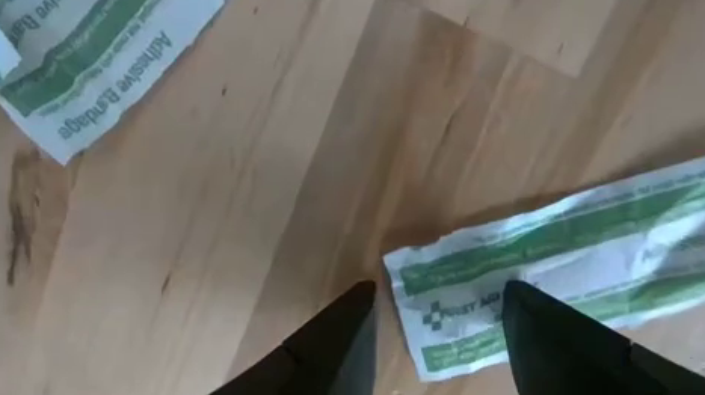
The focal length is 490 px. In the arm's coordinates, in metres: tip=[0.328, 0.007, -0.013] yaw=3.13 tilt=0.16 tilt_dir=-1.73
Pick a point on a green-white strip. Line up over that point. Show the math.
Green-white strip: pixel (574, 232)
Spot straight below the gripper: (448, 299)
Offset right in the image ≈ 0.027 m
Offset up in the image ≈ 0.015 m
Image right, in the arm's axes = (cos(yaw), sin(yaw)) = (cos(3.13), sin(3.13)) = (-1.000, 0.012)
Image up, in the arm's axes = (-sin(yaw), cos(yaw)) = (-0.012, -1.000)
Move = offset right * image right + offset up * image up = 0.027 * (-1.000, 0.012) + 0.015 * (-0.012, -1.000) = (-0.027, -0.015) m
Goal = tip + move = (0.328, 0.007) + (-0.027, -0.015) = (0.301, -0.008) m
Distance to move = sqrt((-0.027)^2 + (-0.015)^2) = 0.031 m
Lined up already (within 0.02 m)? 0.031 >= 0.02, so no
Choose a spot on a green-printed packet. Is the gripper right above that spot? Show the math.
Green-printed packet: pixel (684, 232)
Spot straight below the gripper: (448, 299)
Offset right in the image ≈ 0.052 m
Offset up in the image ≈ 0.015 m
Image right, in the arm's axes = (cos(yaw), sin(yaw)) = (cos(3.13), sin(3.13)) = (-1.000, 0.012)
Image up, in the arm's axes = (-sin(yaw), cos(yaw)) = (-0.012, -1.000)
Move = offset right * image right + offset up * image up = 0.052 * (-1.000, 0.012) + 0.015 * (-0.012, -1.000) = (-0.052, -0.014) m
Goal = tip + move = (0.328, 0.007) + (-0.052, -0.014) = (0.276, -0.007) m
Distance to move = sqrt((-0.052)^2 + (-0.014)^2) = 0.054 m
Lined up (within 0.02 m)? 0.054 >= 0.02, so no
